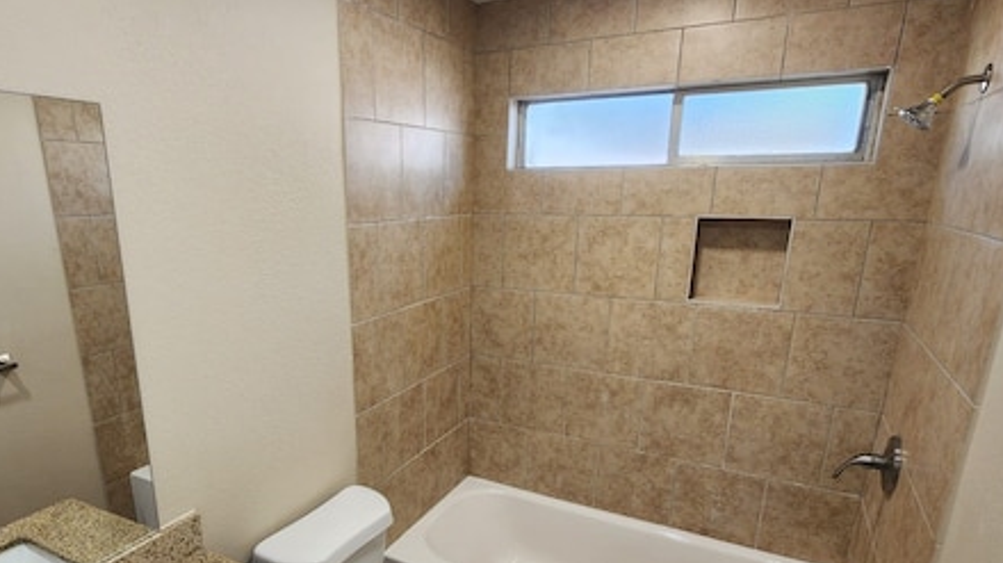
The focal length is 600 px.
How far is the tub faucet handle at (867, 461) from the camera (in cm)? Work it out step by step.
Opposite edges: (833, 471), (896, 489)
Physical size ~ 18.2 cm
Size in pixels = sqrt((896 - 833)**2 + (489 - 471)**2) = 66 px
Distance from the camera = focal length * physical size / size in pixels = 600 * 18.2 / 66 = 165.5 cm
